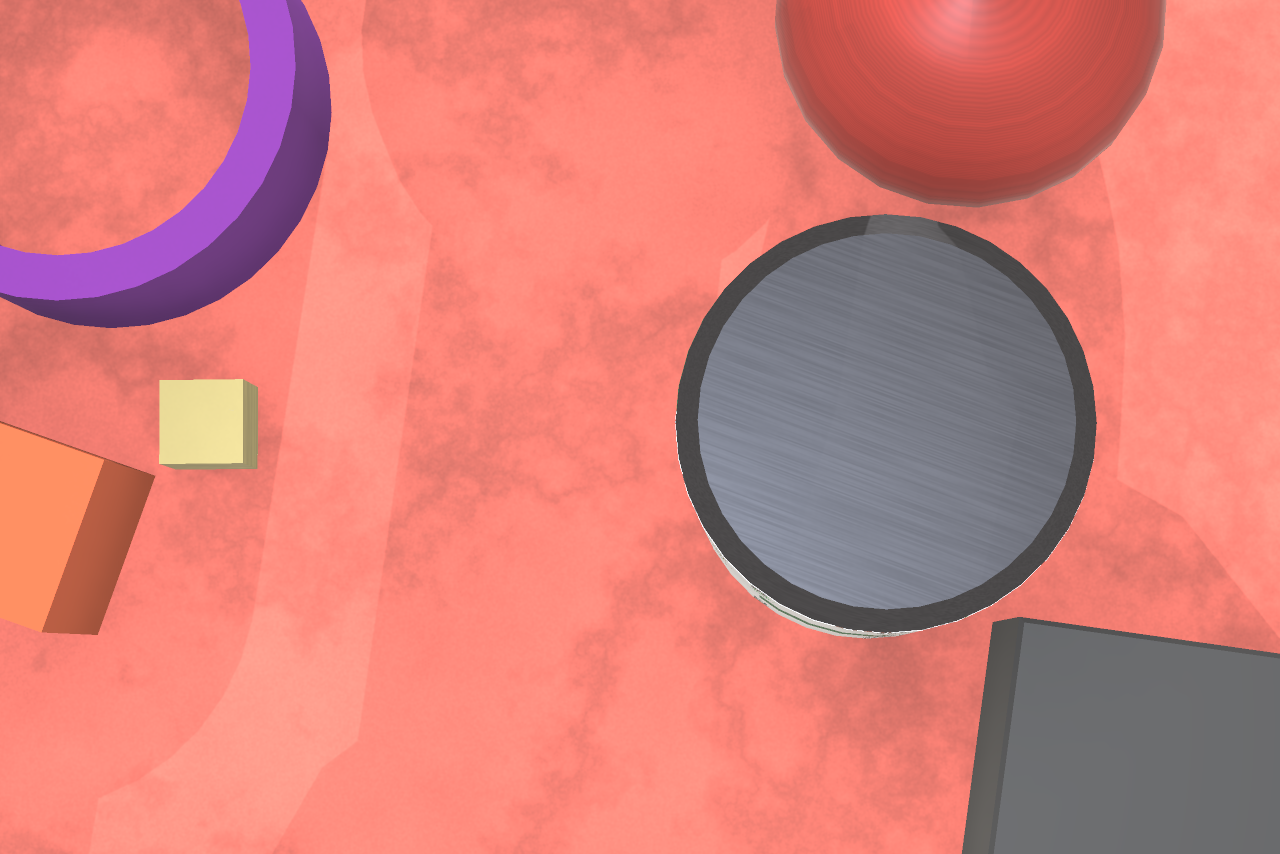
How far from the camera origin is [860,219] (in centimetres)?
51.4

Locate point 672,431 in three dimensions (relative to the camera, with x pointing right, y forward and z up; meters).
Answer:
(0.007, 0.620, -0.001)

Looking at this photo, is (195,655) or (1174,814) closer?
(1174,814)

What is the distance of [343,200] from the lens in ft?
2.057

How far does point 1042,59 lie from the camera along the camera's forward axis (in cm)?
55.4

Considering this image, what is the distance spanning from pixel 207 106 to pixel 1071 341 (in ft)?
0.705

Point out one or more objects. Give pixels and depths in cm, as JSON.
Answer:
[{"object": "can", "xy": [885, 425], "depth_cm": 50.8}]

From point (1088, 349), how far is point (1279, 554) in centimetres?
5.9

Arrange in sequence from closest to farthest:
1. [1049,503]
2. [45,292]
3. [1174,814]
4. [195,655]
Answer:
[1049,503] < [1174,814] < [45,292] < [195,655]

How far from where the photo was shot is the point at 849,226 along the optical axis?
51.3 cm

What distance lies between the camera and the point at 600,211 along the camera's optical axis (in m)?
0.624

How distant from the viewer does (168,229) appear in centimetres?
57.9

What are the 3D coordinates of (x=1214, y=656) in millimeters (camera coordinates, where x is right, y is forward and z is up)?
(107, 543, -43)

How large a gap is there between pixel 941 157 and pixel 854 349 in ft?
0.236

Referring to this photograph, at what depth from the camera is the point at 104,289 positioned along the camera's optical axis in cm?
57.9

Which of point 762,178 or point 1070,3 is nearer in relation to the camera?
point 1070,3

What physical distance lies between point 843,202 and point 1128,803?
5.94 inches

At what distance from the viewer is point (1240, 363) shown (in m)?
0.616
